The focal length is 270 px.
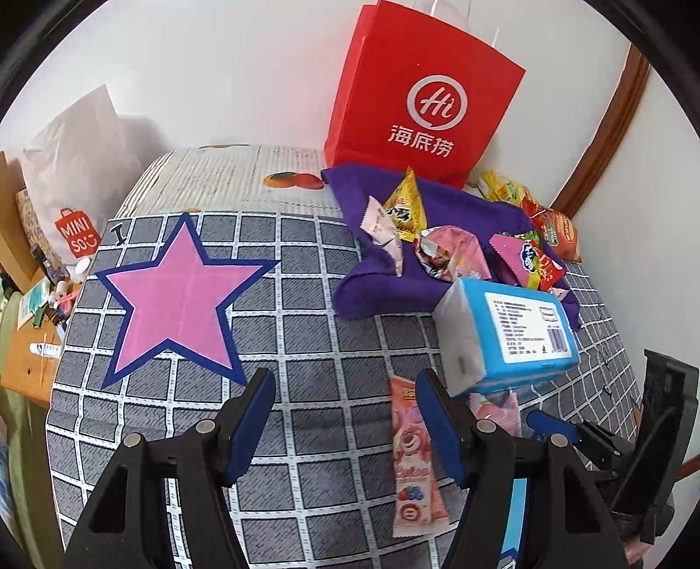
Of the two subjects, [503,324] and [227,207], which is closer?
[503,324]

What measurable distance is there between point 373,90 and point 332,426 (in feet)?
1.153

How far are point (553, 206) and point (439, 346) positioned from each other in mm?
721

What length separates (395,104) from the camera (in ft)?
0.864

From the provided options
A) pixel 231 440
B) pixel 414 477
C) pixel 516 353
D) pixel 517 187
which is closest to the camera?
pixel 231 440

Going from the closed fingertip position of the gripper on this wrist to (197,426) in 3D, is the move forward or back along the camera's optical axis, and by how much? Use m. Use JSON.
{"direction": "back", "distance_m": 0.061}

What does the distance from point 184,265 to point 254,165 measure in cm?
20.6

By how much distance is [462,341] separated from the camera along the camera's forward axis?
198 millimetres

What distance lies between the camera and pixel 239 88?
0.957ft

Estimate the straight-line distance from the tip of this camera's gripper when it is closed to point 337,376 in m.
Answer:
0.069

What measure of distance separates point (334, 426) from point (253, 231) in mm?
197

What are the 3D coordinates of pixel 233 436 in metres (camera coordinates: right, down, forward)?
(-0.034, 0.041, 0.071)

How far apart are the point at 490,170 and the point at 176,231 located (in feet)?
1.828

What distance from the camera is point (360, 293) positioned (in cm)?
21.7

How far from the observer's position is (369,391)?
0.195 metres

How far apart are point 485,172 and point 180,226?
1.800 ft

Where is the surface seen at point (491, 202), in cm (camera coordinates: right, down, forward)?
(24.5, -17.0, 37.9)

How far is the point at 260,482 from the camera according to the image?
14.0 cm

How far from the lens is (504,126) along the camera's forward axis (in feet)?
1.291

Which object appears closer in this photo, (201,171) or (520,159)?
(201,171)

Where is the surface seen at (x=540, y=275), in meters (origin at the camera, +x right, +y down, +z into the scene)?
(0.245, -0.036, 0.272)

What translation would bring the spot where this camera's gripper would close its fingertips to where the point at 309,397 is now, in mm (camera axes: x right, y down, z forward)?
(-25, 31, 51)

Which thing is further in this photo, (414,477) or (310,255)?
(310,255)

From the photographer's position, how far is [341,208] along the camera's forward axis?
0.950ft

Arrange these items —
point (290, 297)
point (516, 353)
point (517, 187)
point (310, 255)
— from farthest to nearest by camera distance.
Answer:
point (517, 187), point (310, 255), point (290, 297), point (516, 353)

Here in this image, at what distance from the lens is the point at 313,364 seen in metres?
0.198

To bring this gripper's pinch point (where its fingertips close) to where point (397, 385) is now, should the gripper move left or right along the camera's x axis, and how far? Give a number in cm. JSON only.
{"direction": "right", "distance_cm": 4.0}
